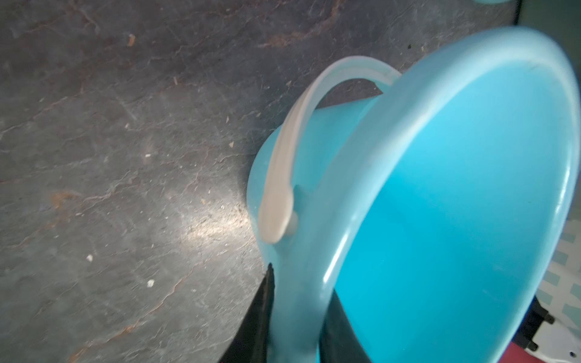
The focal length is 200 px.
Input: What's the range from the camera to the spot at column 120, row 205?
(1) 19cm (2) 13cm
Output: (1)
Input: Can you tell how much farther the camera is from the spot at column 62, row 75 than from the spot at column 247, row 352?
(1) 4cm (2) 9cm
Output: (2)
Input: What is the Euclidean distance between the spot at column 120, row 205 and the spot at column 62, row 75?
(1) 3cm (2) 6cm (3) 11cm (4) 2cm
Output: (3)
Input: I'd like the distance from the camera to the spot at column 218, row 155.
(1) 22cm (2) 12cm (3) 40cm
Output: (1)
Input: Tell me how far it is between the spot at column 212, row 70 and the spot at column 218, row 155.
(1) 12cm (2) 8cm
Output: (2)
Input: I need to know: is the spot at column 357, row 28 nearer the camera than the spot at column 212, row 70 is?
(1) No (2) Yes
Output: (1)
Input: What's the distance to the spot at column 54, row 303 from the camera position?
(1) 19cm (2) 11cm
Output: (1)
